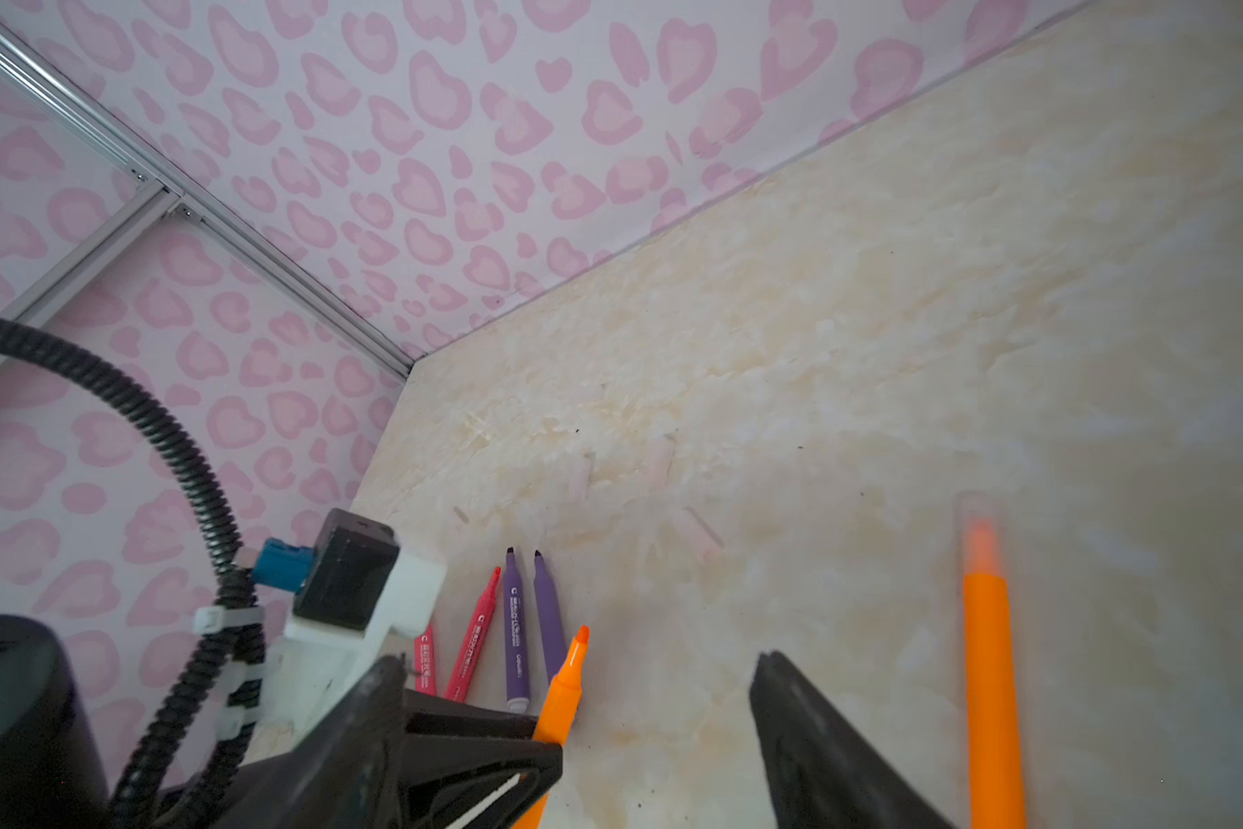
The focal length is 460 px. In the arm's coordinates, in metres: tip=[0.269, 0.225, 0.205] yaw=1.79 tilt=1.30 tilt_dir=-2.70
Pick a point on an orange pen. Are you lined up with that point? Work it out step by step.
Orange pen: at (991, 686)
Spot straight below the gripper: (832, 790)
Error right in the image ~ 0.074 m
Error up in the image ~ 0.025 m
Image right, in the arm's axes = (cos(yaw), sin(yaw)) = (cos(1.79), sin(1.79)) = (-0.217, 0.976)
Image up, in the arm's axes = (-sin(yaw), cos(yaw)) = (-0.976, -0.217)
Move = error right * image right + error up * image up = 0.074 * (-0.217, 0.976) + 0.025 * (-0.976, -0.217) = (-0.040, 0.067) m
New position = tip + move = (0.269, 0.225) + (-0.040, 0.067) = (0.229, 0.292) m
Distance to move = sqrt((-0.040)**2 + 0.067**2) = 0.078 m
Lined up (within 0.02 m)? 0.078 >= 0.02, so no
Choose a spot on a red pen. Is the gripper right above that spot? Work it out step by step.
Red pen: at (480, 620)
Spot straight below the gripper: (832, 790)
Error right in the image ~ -0.232 m
Error up in the image ~ 0.121 m
Image right, in the arm's axes = (cos(yaw), sin(yaw)) = (cos(1.79), sin(1.79)) = (-0.217, 0.976)
Image up, in the arm's axes = (-sin(yaw), cos(yaw)) = (-0.976, -0.217)
Move = error right * image right + error up * image up = -0.232 * (-0.217, 0.976) + 0.121 * (-0.976, -0.217) = (-0.068, -0.253) m
New position = tip + move = (0.269, 0.225) + (-0.068, -0.253) = (0.201, -0.028) m
Distance to move = sqrt((-0.068)**2 + (-0.253)**2) = 0.262 m
Lined up (within 0.02 m)? 0.262 >= 0.02, so no
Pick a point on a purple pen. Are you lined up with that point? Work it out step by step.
Purple pen: at (513, 588)
Spot straight below the gripper: (832, 790)
Error right in the image ~ -0.198 m
Error up in the image ~ 0.137 m
Image right, in the arm's axes = (cos(yaw), sin(yaw)) = (cos(1.79), sin(1.79)) = (-0.217, 0.976)
Image up, in the arm's axes = (-sin(yaw), cos(yaw)) = (-0.976, -0.217)
Move = error right * image right + error up * image up = -0.198 * (-0.217, 0.976) + 0.137 * (-0.976, -0.217) = (-0.091, -0.223) m
New position = tip + move = (0.269, 0.225) + (-0.091, -0.223) = (0.178, 0.002) m
Distance to move = sqrt((-0.091)**2 + (-0.223)**2) = 0.241 m
Lined up (within 0.02 m)? 0.241 >= 0.02, so no
